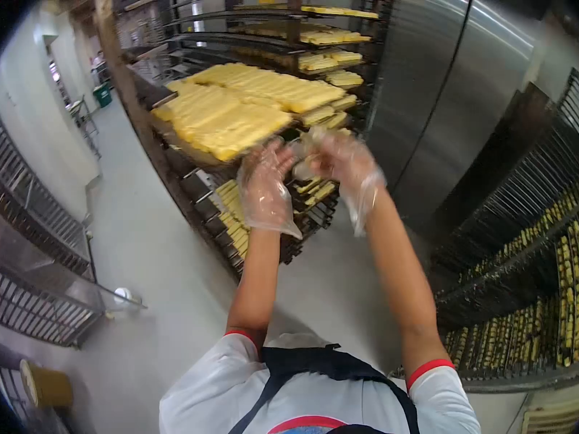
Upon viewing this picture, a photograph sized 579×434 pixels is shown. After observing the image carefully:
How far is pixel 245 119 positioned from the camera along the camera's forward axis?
0.33m

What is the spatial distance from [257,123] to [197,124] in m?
0.11

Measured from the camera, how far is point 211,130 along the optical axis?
1.048 ft

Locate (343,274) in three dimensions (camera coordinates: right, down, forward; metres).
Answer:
(0.559, 0.595, 2.215)

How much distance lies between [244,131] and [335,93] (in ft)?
0.72

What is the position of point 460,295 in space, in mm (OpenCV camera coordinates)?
(983, 448, 942)

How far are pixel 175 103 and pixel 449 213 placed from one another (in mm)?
1709

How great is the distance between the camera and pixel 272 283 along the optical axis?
1.290 ft

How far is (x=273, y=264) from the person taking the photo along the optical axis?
375mm

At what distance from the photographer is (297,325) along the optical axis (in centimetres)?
169.7

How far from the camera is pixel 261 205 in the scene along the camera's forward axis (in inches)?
12.82

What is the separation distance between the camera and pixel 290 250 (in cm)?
134.2

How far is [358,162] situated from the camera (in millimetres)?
304

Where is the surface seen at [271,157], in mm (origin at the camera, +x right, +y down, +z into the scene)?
(-29, -94, 342)

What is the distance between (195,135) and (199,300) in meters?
1.64

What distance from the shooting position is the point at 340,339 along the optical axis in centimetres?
164.2
